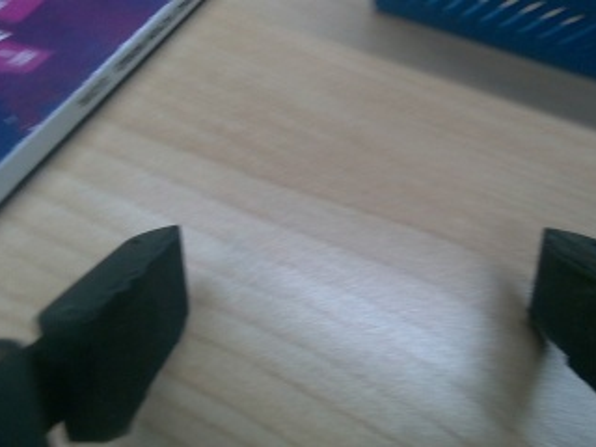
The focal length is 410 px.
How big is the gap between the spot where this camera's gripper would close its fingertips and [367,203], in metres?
0.012

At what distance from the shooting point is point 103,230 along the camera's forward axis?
112mm

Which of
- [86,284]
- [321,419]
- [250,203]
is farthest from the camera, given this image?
[250,203]

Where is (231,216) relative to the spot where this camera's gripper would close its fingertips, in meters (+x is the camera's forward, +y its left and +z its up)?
(0.000, 0.034, 0.008)

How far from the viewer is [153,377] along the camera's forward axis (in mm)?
74

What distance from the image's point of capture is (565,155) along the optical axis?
0.116 meters

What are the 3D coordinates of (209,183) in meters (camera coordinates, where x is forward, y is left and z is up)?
(0.117, 0.025, 0.011)

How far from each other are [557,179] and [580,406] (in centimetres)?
6.1

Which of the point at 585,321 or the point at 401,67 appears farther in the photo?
the point at 401,67

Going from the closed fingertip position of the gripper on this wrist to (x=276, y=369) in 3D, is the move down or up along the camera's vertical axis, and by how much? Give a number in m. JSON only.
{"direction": "down", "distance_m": 0.027}

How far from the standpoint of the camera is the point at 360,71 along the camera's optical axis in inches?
5.29

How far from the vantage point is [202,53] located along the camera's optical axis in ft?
0.464

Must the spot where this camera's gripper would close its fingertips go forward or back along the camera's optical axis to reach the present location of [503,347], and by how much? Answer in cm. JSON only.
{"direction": "back", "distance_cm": 1.9}

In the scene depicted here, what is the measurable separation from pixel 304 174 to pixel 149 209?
0.044m

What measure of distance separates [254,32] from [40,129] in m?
0.076

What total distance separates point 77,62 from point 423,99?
0.110 metres

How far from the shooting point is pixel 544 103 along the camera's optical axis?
4.93 inches

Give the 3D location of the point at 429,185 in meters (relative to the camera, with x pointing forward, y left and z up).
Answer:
(0.113, -0.038, 0.011)

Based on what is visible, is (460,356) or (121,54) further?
(121,54)

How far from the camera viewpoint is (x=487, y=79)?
13.1 cm

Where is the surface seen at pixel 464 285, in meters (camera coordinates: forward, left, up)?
(0.100, -0.042, -0.016)

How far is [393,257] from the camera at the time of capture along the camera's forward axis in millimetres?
104

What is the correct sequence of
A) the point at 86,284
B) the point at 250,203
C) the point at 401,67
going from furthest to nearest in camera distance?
1. the point at 401,67
2. the point at 250,203
3. the point at 86,284

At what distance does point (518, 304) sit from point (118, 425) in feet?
0.294

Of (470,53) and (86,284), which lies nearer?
(86,284)

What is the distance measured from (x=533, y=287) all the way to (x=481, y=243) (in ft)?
0.070

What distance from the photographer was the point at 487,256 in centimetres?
10.3
